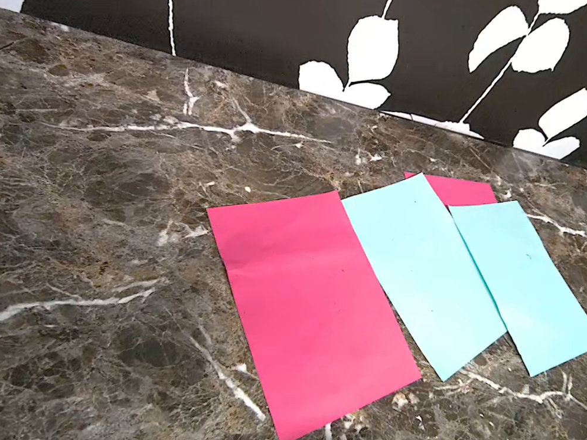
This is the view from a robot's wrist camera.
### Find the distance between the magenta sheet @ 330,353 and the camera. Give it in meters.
approximately 0.355m

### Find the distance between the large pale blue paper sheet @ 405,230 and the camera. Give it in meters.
approximately 0.472m

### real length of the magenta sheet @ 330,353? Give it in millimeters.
approximately 208mm

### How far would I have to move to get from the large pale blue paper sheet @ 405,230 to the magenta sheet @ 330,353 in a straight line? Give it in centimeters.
approximately 17.9cm

